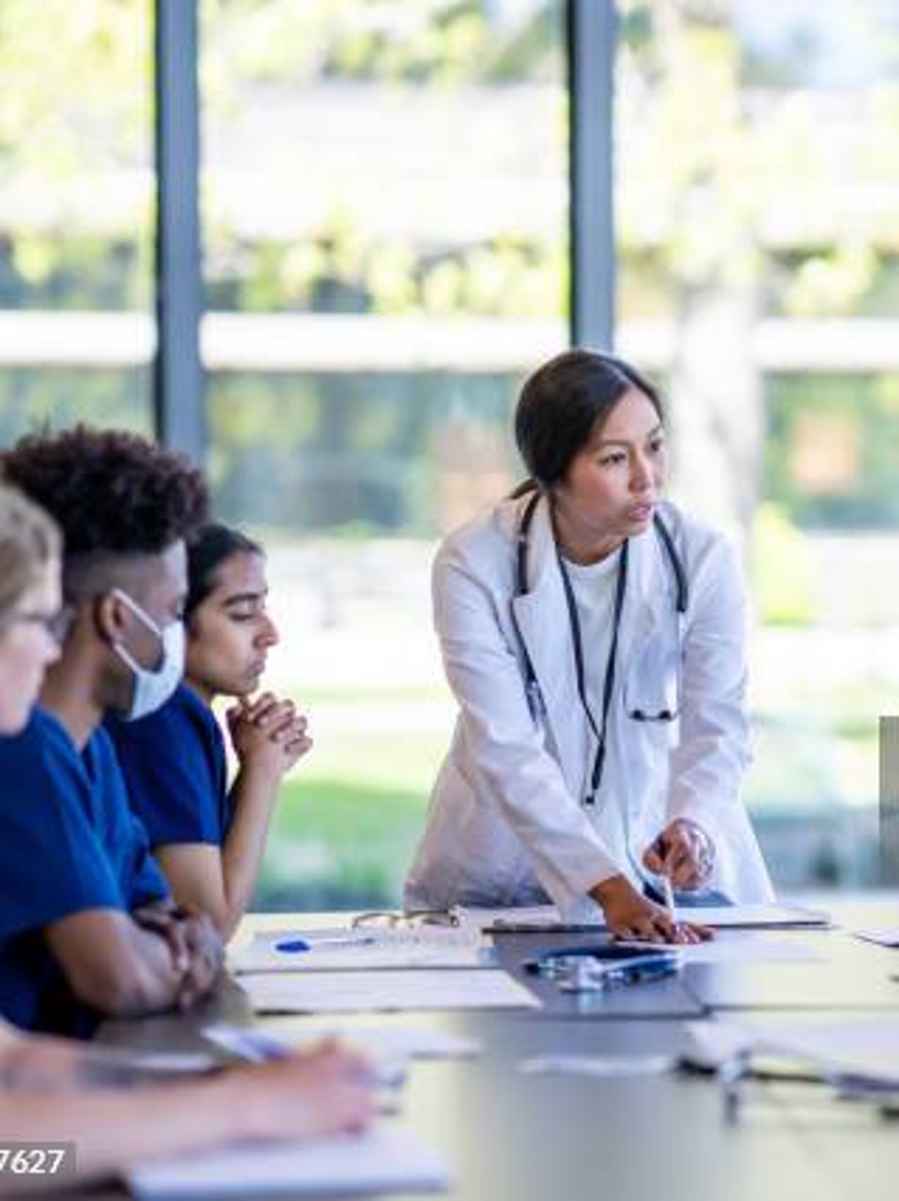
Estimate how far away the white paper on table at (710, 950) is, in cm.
583.9
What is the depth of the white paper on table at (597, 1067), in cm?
444.6
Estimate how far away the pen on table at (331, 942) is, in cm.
594.9
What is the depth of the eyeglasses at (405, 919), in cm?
642.5
